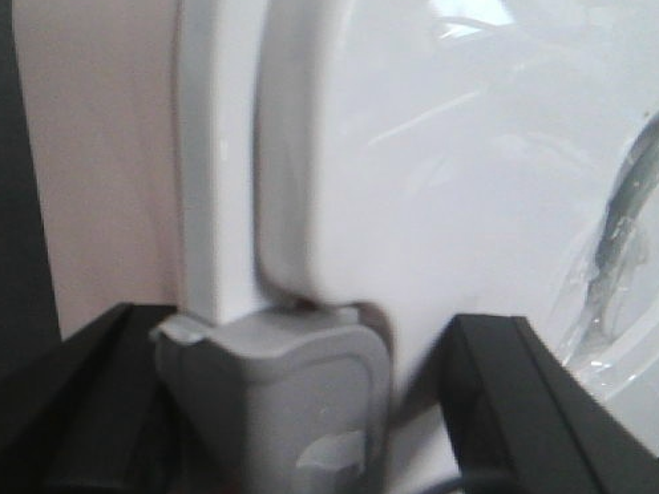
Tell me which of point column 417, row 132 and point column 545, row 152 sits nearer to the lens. Point column 417, row 132.
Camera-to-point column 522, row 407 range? 3.4 in.
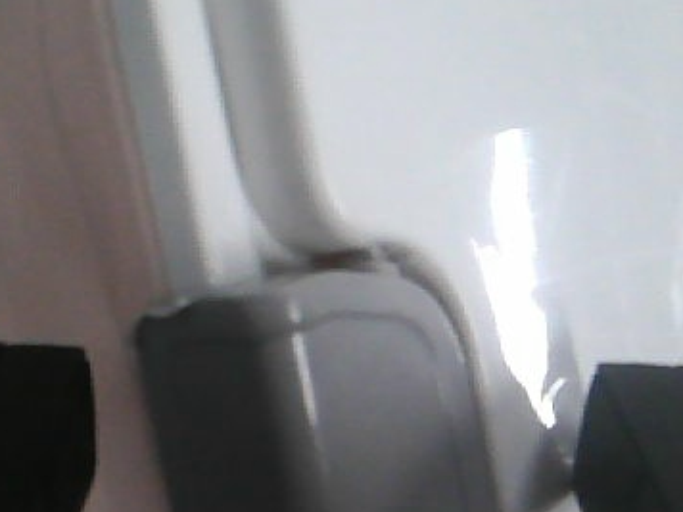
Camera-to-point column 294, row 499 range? 3.7 in.
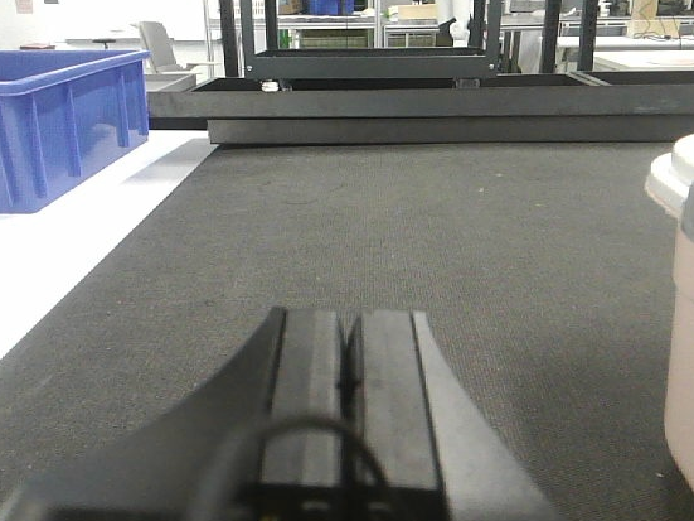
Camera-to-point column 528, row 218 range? 25.3 in.
